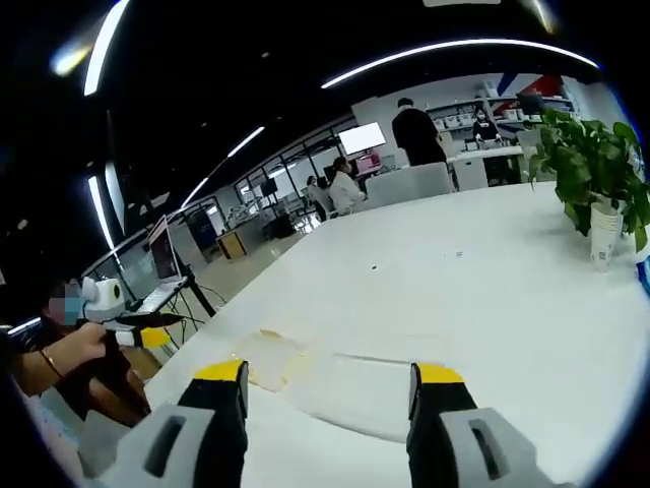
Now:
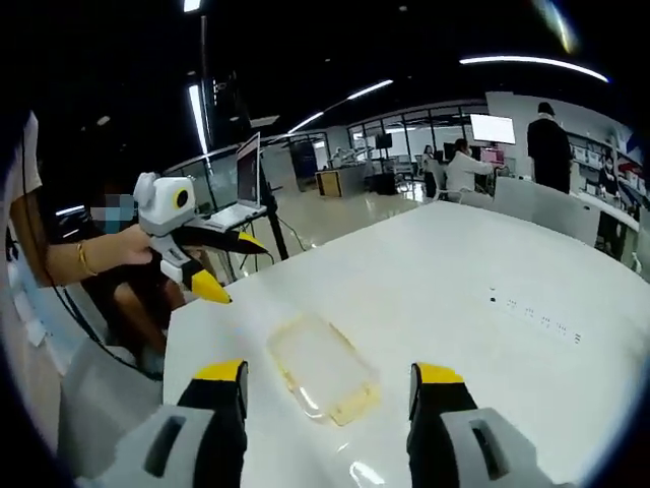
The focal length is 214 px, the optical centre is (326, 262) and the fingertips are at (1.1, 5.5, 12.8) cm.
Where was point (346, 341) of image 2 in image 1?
[278, 334]
